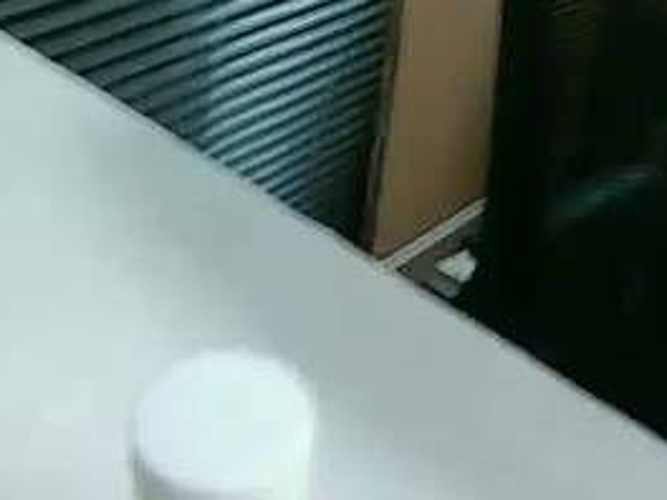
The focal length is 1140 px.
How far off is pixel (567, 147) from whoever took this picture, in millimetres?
587 millimetres
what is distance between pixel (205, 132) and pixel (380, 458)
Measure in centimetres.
69.5 centimetres
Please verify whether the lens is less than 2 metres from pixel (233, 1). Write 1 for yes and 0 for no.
1
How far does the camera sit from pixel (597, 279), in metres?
0.620 metres
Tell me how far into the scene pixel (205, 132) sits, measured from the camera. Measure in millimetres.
1099 millimetres
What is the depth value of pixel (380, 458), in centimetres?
44.7 centimetres
